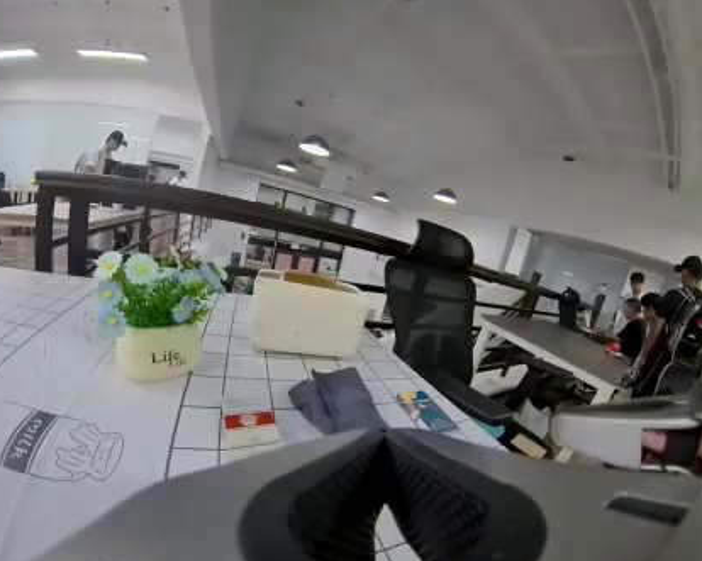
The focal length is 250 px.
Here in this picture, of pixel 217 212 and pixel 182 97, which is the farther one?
pixel 182 97

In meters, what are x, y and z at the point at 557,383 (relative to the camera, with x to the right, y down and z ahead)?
(2.129, 1.051, 2.032)

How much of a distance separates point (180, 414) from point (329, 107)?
4.70 m

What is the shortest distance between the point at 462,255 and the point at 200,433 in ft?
3.48

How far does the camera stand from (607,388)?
28.03 inches

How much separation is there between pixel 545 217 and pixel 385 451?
513.8cm

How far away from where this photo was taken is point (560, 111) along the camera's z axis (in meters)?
2.38

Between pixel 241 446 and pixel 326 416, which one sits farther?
pixel 326 416

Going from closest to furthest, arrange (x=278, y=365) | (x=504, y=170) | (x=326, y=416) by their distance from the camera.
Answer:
(x=326, y=416) < (x=278, y=365) < (x=504, y=170)

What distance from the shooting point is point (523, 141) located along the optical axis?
3.37m

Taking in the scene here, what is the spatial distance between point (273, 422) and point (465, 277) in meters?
1.03

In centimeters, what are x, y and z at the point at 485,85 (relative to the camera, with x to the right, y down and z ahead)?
(162.3, -251.5, 256.6)

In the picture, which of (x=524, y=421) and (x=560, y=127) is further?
(x=560, y=127)

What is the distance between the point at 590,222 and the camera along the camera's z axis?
3132mm

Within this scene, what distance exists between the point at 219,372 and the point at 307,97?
4.51 meters

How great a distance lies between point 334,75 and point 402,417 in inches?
160.76

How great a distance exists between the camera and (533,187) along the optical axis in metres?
3.86

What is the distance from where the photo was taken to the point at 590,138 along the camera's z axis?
248.6 cm

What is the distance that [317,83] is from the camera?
3282 millimetres

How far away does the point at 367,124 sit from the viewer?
4.17 m

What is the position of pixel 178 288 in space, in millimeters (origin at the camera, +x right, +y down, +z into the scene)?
(-212, 7, 287)

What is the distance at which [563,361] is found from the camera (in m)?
0.89

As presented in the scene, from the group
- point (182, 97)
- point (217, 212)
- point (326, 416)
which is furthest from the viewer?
point (182, 97)
